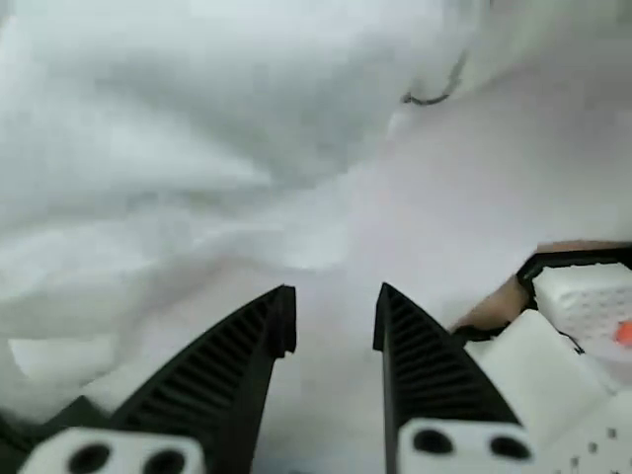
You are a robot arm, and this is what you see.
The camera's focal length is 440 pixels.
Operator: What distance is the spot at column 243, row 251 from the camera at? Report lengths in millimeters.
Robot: 177
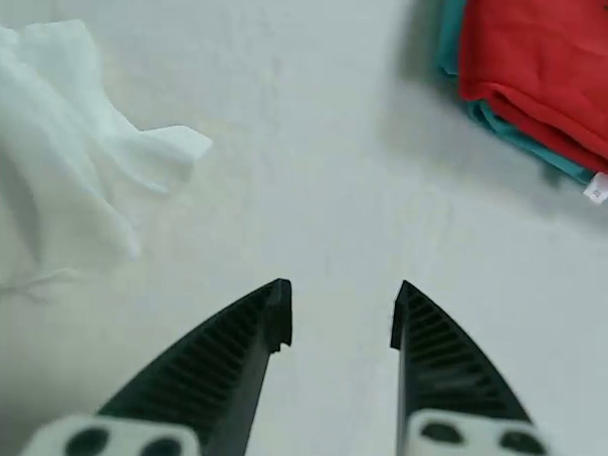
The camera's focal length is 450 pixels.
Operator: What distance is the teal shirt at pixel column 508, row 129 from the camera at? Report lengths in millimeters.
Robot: 242
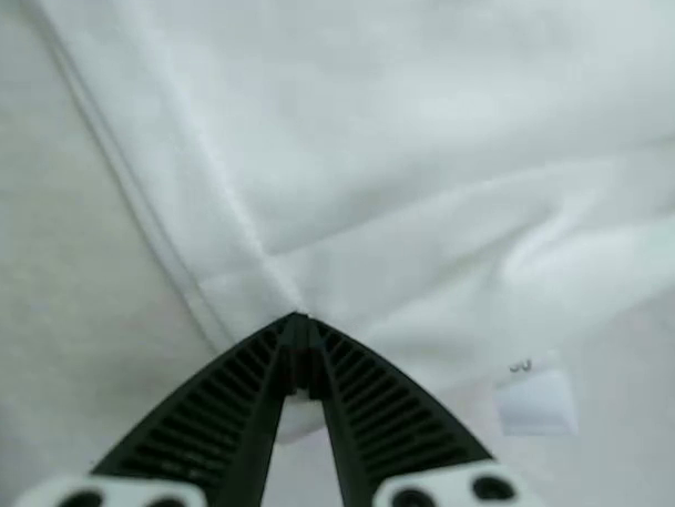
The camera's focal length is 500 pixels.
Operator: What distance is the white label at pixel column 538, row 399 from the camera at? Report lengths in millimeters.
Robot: 127
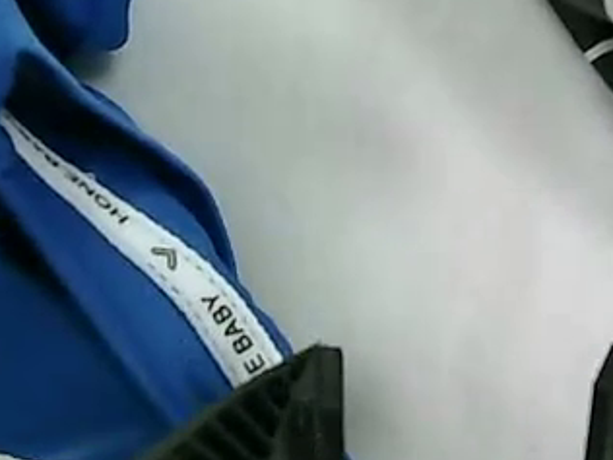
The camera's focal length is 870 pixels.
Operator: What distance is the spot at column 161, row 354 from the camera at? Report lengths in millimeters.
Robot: 154
